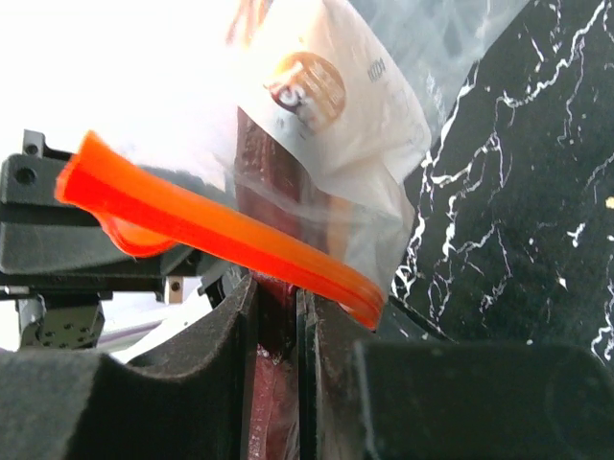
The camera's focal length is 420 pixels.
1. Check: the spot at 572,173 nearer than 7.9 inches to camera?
No.
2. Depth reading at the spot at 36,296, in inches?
Roughly 11.6 inches from the viewpoint.
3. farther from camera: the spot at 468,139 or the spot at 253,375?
That's the spot at 468,139.
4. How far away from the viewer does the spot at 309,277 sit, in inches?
The spot at 309,277 sits about 4.5 inches away.
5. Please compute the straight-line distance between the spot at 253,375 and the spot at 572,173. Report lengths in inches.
I'd say 10.1 inches.
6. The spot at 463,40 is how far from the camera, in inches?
It's about 12.9 inches away.
